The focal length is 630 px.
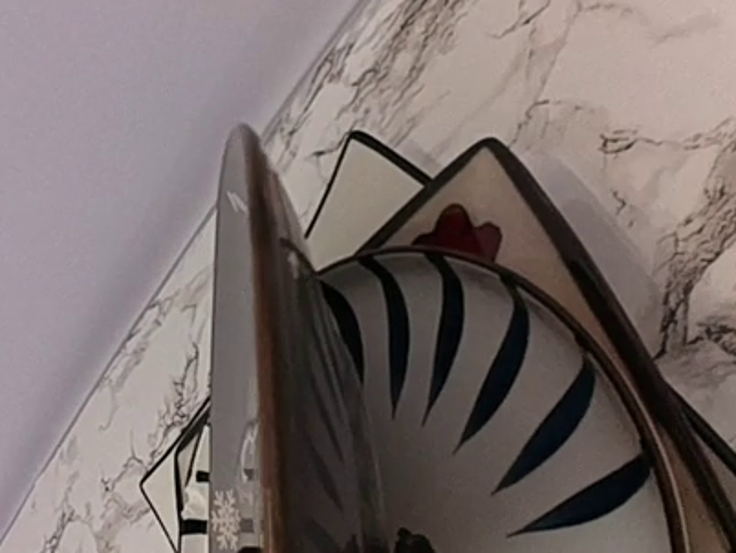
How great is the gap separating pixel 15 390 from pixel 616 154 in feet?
1.493

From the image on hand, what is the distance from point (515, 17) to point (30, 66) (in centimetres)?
23.9

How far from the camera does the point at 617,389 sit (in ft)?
0.433

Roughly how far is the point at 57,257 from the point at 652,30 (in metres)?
0.355

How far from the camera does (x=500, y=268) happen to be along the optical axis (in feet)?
0.537

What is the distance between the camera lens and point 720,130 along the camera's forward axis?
0.551ft

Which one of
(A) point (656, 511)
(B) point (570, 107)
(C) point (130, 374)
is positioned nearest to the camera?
(A) point (656, 511)

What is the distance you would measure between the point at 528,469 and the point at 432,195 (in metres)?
0.092

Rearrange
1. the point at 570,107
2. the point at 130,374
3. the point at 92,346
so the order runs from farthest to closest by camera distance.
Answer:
the point at 92,346 > the point at 130,374 > the point at 570,107

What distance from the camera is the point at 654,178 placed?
7.14 inches

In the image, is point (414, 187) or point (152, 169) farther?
point (152, 169)

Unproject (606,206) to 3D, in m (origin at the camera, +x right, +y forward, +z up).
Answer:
(0.077, 0.192, 0.022)

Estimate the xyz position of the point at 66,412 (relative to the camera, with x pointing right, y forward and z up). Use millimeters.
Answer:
(-244, 466, -114)

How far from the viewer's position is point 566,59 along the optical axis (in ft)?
0.700

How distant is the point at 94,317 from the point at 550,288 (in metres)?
0.358

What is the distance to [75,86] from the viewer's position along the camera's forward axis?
300 millimetres

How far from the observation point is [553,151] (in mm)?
210

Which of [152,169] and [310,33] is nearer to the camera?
[310,33]

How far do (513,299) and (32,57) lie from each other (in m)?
0.268

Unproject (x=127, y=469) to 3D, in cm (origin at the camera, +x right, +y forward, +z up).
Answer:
(-15.4, 37.5, -12.6)

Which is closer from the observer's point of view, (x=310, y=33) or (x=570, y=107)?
(x=570, y=107)

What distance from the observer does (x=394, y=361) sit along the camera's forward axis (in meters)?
0.177

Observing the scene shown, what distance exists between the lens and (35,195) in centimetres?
33.4
